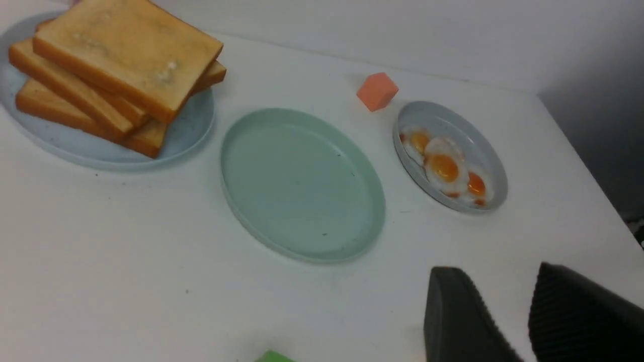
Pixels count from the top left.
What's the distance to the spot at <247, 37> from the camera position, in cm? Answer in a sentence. Relative to the camera, the spot at <247, 37> sits at a depth of 58.7 centimeters.
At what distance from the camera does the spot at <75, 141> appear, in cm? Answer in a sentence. The spot at <75, 141> lies at roughly 38.6 centimeters from the camera.
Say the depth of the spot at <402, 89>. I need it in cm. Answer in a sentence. The estimated depth of the spot at <402, 89> from the camera is 70.8 centimeters.
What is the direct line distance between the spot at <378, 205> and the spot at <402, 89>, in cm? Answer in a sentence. In the real scene, the spot at <378, 205> and the spot at <402, 89> are separated by 26.8 centimeters, point to point.
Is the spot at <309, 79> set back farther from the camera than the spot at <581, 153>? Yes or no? no
